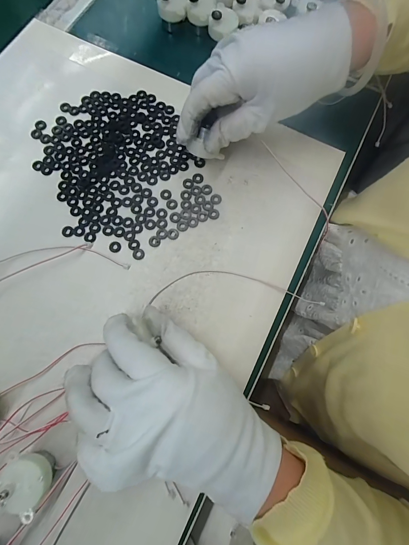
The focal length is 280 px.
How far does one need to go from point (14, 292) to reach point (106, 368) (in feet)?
0.394

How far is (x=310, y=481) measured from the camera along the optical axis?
7.37 inches

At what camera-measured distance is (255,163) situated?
0.933 feet

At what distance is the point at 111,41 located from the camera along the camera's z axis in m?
0.316

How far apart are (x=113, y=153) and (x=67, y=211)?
0.245 feet

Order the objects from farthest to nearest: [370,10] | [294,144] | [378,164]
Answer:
1. [378,164]
2. [294,144]
3. [370,10]

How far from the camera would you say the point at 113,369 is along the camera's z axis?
0.630 feet

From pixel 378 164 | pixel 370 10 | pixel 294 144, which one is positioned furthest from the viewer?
pixel 378 164

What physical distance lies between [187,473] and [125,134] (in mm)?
298

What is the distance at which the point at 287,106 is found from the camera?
23.0cm

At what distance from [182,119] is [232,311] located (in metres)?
0.172

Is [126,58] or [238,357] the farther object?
[126,58]

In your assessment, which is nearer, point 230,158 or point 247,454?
point 247,454

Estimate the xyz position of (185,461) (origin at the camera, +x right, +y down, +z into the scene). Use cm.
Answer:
(-1.2, 12.0, 17.9)

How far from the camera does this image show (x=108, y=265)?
25.5cm

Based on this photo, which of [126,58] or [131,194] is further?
[126,58]

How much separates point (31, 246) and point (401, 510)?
15.31 inches

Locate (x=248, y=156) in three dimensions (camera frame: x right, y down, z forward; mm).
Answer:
(45, -117, 286)

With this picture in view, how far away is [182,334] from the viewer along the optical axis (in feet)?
0.724

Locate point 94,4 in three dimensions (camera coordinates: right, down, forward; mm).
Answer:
(-128, -311, 328)

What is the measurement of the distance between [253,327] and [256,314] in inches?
0.49

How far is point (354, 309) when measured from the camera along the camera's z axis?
0.227 m

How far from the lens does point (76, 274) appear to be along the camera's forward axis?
0.252 m
